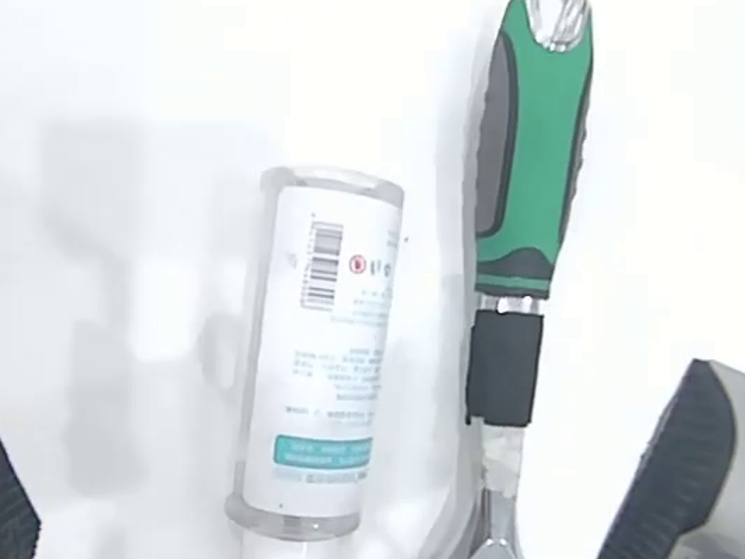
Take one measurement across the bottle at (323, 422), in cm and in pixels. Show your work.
Physical span ≈ 3.7 cm
Opposite edges: (241, 413), (373, 428)
Span in pixels = sqrt((373 - 241)^2 + (428 - 413)^2) = 133 px
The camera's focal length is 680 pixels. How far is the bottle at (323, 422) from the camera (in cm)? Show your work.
Depth = focal length * physical span / span in pixels = 680 * 3.7 / 133 = 18.9 cm
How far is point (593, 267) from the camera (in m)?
0.213
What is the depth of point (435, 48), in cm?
20.2
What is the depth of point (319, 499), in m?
0.188
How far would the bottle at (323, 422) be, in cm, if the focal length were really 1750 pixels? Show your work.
Depth = focal length * physical span / span in pixels = 1750 * 3.7 / 133 = 48.7 cm
